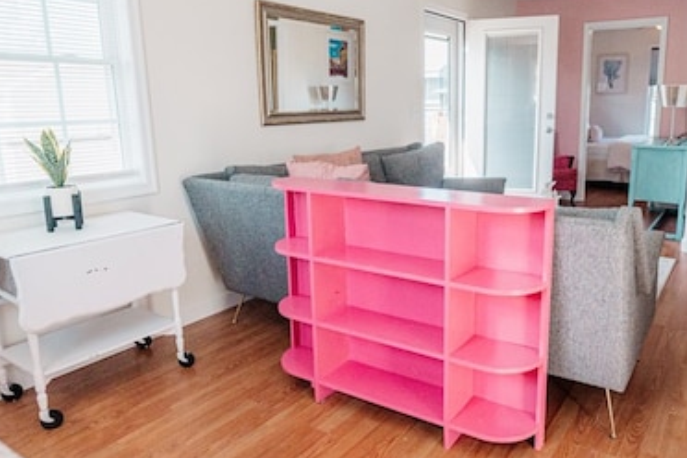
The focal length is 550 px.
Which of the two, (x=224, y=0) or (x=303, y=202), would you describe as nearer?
(x=303, y=202)

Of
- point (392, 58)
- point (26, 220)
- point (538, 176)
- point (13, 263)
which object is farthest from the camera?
point (538, 176)

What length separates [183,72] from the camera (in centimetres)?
303

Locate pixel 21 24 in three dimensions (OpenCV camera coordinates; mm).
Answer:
(-1344, -870, 2498)

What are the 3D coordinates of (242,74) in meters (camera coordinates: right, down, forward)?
(-0.58, -0.92, 3.33)

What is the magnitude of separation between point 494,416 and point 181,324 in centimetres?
164

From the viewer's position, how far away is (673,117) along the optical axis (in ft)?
18.0

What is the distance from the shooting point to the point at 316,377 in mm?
2318

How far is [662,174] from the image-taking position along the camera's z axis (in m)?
4.91

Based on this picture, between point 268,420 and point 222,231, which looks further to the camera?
point 222,231

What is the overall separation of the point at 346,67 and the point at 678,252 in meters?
3.00

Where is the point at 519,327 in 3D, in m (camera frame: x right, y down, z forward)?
(0.65, 0.36, 1.96)

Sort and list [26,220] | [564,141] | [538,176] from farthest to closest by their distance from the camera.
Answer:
[564,141]
[538,176]
[26,220]

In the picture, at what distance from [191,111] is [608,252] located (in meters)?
2.29

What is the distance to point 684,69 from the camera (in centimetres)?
545

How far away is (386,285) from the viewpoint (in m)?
2.25

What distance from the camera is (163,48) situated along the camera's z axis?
2926 mm

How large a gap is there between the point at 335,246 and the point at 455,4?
384cm

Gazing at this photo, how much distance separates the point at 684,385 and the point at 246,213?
218cm

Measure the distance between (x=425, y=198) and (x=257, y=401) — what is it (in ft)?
3.91

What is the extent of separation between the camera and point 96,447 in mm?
2155

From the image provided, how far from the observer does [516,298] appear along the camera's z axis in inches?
76.5

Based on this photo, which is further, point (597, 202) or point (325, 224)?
point (597, 202)
